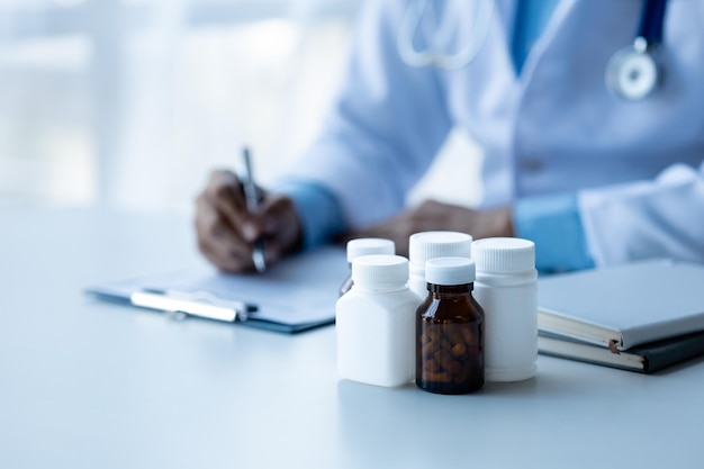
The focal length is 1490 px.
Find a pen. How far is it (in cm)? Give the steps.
Location: (253, 209)
Endpoints: (245, 146), (261, 272)
Apparent span = sqrt((261 - 245)^2 + (272 - 146)^2) = 127 px
True span: about 12.1 cm
Distance = focal length * true span / apparent span = 1490 * 12.1 / 127 = 142.0 cm
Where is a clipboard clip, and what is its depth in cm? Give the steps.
Location: (193, 304)
Endpoints: (129, 296), (254, 312)
Apparent span = sqrt((254 - 129)^2 + (312 - 296)^2) = 126 px
True span: about 10.4 cm
Distance = focal length * true span / apparent span = 1490 * 10.4 / 126 = 123.0 cm
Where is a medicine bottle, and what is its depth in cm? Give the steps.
Location: (507, 306)
Endpoints: (503, 237), (513, 380)
Apparent span = sqrt((513 - 503)^2 + (380 - 237)^2) = 143 px
True span: about 9.8 cm
Distance = focal length * true span / apparent span = 1490 * 9.8 / 143 = 102.1 cm
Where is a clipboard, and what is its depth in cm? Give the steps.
Location: (244, 291)
Endpoints: (84, 291), (339, 289)
Apparent span = sqrt((339 - 84)^2 + (291 - 289)^2) = 255 px
True span: about 21.8 cm
Distance = focal length * true span / apparent span = 1490 * 21.8 / 255 = 127.4 cm
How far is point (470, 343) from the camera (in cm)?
100.1
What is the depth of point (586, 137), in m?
1.48
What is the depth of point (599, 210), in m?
1.35
